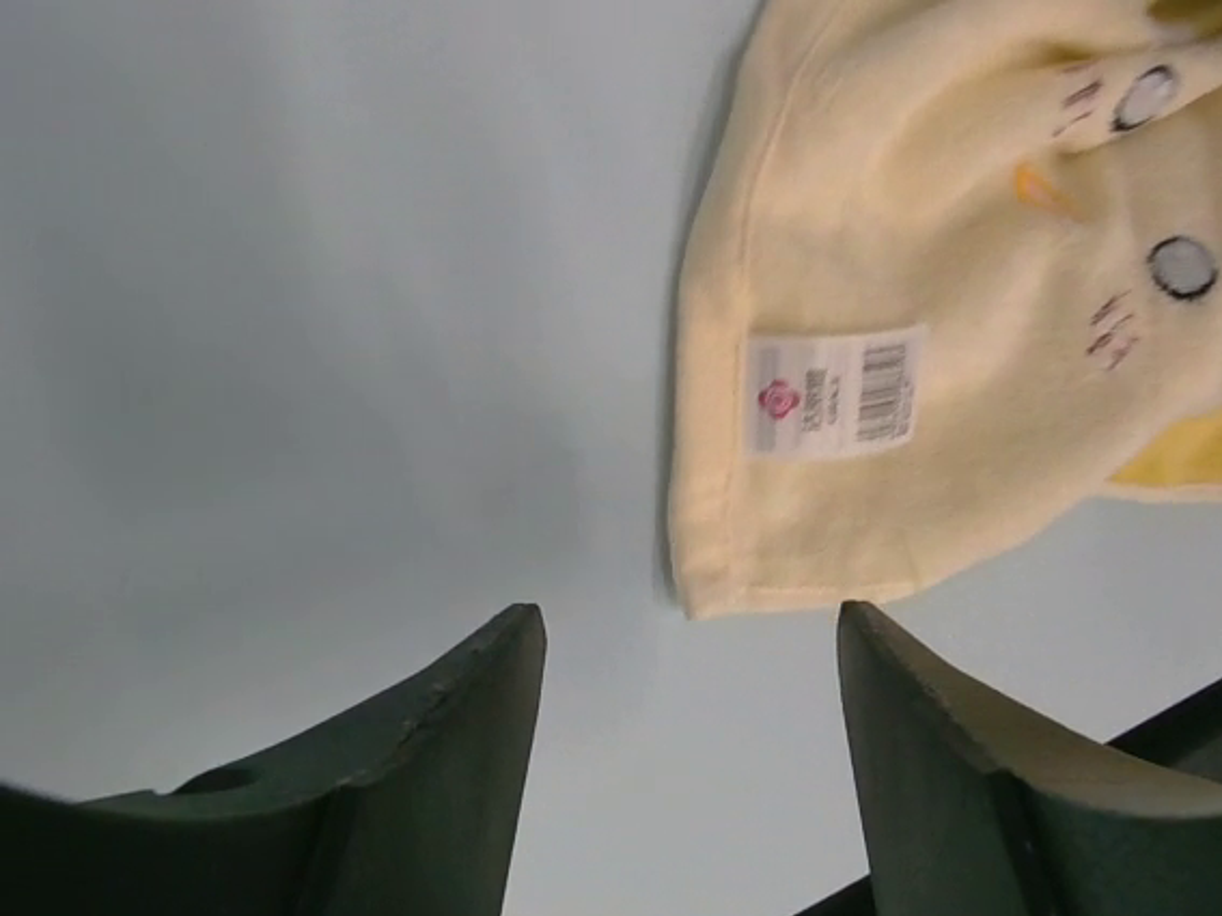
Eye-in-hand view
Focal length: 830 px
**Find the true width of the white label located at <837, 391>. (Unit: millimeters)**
40 millimeters

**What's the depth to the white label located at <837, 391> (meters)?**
0.196 meters

